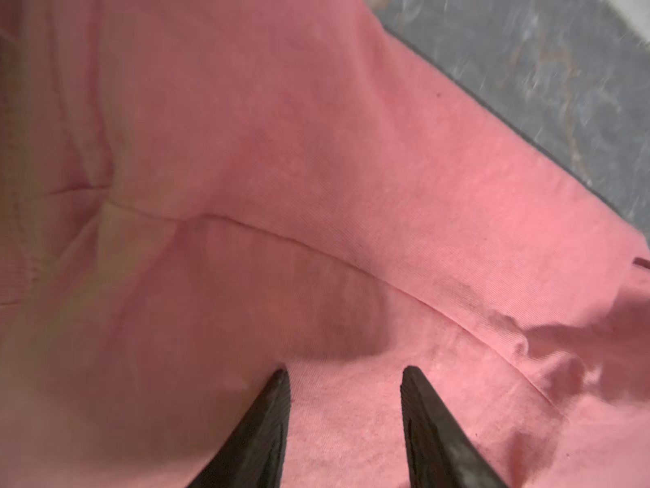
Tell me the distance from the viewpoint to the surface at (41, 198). About 7.8 cm
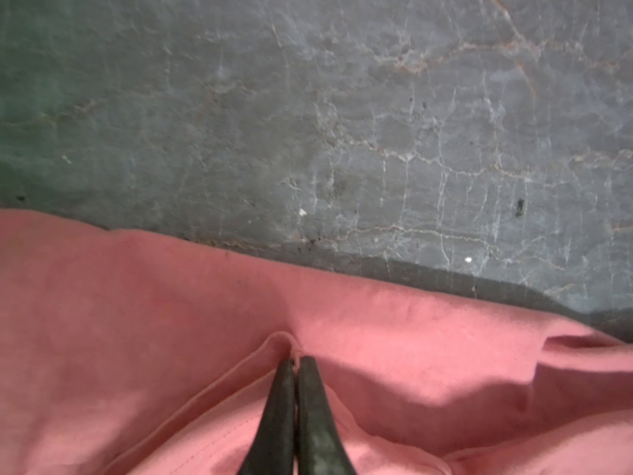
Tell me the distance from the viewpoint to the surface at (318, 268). About 11.8 cm
